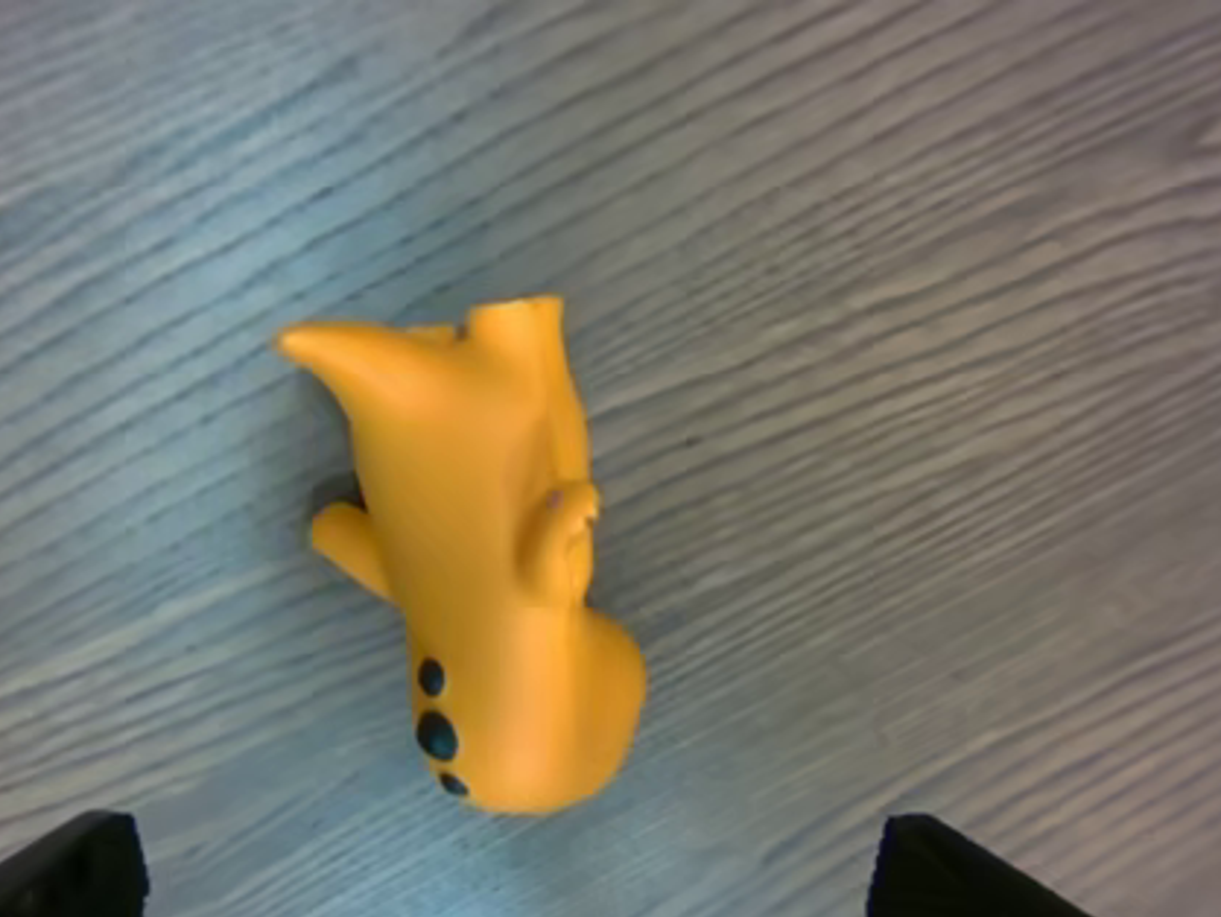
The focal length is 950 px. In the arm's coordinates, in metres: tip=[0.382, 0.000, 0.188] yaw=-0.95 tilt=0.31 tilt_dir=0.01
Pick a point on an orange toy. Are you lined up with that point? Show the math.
Orange toy: at (477, 570)
Where the gripper would land: (384, 556)
Gap right in the picture ~ 0.022 m
Gap up in the picture ~ -0.001 m
Picture right, in the arm's axes = (cos(yaw), sin(yaw)) = (cos(-0.95), sin(-0.95)) = (0.582, -0.813)
Picture up, in the arm's axes = (-sin(yaw), cos(yaw)) = (0.813, 0.582)
Move = gap right * picture right + gap up * picture up = 0.022 * (0.582, -0.813) + (-0.001) * (0.813, 0.582) = (0.012, -0.018) m
Goal = tip + move = (0.382, 0.000) + (0.012, -0.018) = (0.394, -0.018) m
Distance to move = sqrt(0.012**2 + (-0.018)**2) = 0.022 m
Lined up (within 0.02 m)? 0.022 >= 0.02, so no
